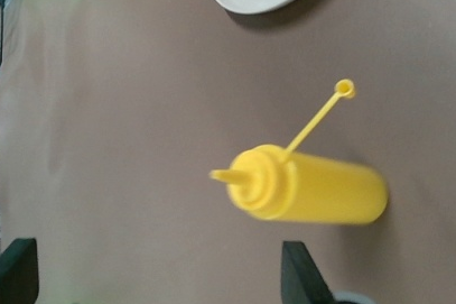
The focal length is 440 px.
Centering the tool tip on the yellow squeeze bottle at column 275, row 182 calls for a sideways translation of 2.4 in right.
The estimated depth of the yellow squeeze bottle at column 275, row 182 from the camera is 9.9 in.
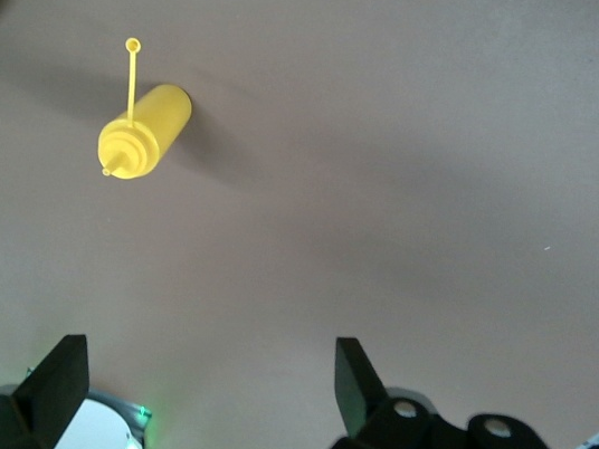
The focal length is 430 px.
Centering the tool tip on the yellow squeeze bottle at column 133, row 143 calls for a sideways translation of 2.7 in left.
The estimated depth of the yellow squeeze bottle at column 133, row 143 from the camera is 12.3 in.
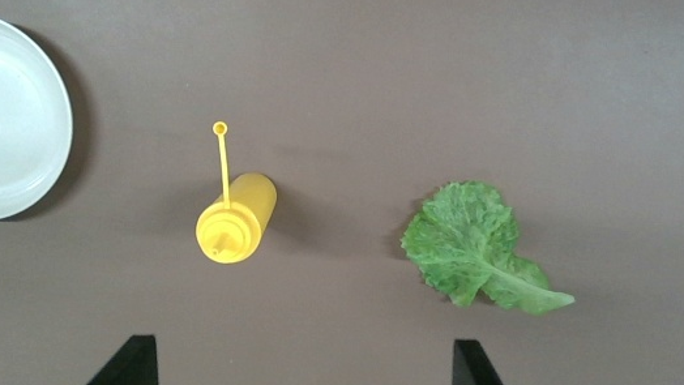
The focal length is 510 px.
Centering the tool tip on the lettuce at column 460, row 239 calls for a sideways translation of 5.1 in right.
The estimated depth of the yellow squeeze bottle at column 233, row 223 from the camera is 14.1 in.
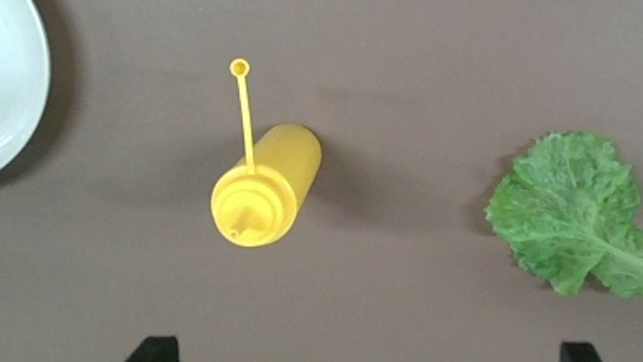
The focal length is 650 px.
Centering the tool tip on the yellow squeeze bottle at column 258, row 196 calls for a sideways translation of 2.8 in left.
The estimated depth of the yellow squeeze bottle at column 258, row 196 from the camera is 13.6 in.
